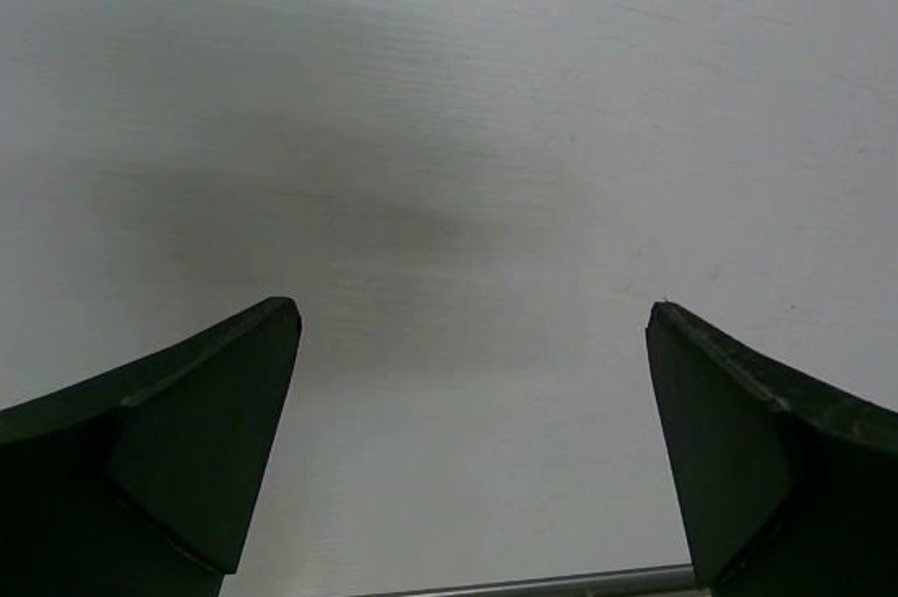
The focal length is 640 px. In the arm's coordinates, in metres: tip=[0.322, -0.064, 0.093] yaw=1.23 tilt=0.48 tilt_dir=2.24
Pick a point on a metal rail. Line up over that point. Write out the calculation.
Metal rail: at (655, 581)
Where the gripper would land: (414, 184)
Gap right in the image ~ 0.133 m
Gap up in the image ~ -0.276 m
Image right, in the arm's axes = (cos(yaw), sin(yaw)) = (cos(1.23), sin(1.23)) = (0.334, 0.942)
Image up, in the arm's axes = (-sin(yaw), cos(yaw)) = (-0.942, 0.334)
Move = gap right * image right + gap up * image up = 0.133 * (0.334, 0.942) + (-0.276) * (-0.942, 0.334) = (0.304, 0.033) m
Target = tip + move = (0.322, -0.064) + (0.304, 0.033) = (0.626, -0.031) m
Distance to move = sqrt(0.304**2 + 0.033**2) = 0.306 m
Lined up to begin with (within 0.02 m)? 0.306 >= 0.02, so no
